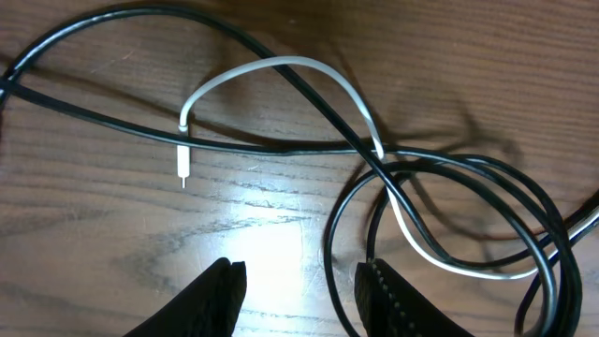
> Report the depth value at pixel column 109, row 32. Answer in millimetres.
127
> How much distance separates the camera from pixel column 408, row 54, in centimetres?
14.8
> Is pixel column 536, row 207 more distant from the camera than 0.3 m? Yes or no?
no
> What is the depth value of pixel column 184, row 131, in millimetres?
146
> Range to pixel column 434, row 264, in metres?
0.197
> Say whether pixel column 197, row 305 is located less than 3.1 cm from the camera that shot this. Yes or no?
no
